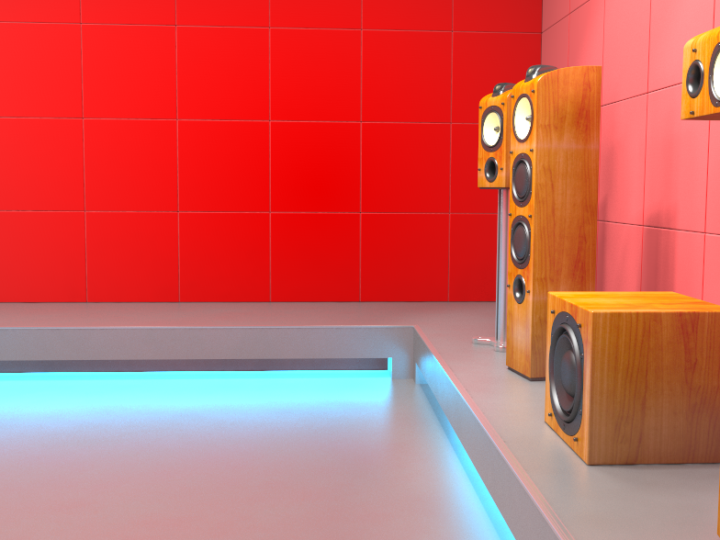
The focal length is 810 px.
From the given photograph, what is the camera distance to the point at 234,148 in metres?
4.45

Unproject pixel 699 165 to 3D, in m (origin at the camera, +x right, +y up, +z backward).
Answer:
(1.10, 0.34, -2.62)

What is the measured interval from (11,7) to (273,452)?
2977 mm

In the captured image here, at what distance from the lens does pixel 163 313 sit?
4.12m

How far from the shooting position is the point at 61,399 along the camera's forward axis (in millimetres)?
3415

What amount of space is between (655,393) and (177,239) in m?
3.14

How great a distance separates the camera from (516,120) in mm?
2774

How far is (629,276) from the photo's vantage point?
322 centimetres

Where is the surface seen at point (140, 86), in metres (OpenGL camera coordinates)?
(-1.18, 0.99, -4.39)

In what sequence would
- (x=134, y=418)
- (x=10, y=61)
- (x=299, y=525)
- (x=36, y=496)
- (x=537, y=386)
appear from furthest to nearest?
(x=10, y=61)
(x=134, y=418)
(x=537, y=386)
(x=36, y=496)
(x=299, y=525)

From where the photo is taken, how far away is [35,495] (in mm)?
2363

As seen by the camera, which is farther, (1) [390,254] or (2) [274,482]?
(1) [390,254]

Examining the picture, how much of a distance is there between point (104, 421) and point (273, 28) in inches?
92.0

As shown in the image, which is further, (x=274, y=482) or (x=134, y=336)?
(x=134, y=336)

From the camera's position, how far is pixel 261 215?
4496 millimetres

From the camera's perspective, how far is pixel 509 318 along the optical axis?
2.86 m

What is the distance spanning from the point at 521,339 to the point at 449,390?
0.30 metres

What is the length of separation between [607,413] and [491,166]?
1.57 m

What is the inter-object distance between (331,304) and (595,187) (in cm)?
207

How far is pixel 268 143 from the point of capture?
446cm

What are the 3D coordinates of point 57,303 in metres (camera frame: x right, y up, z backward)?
(-1.64, -0.18, -4.46)

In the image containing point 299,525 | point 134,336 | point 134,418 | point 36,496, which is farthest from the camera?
point 134,336

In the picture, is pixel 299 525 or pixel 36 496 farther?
pixel 36 496
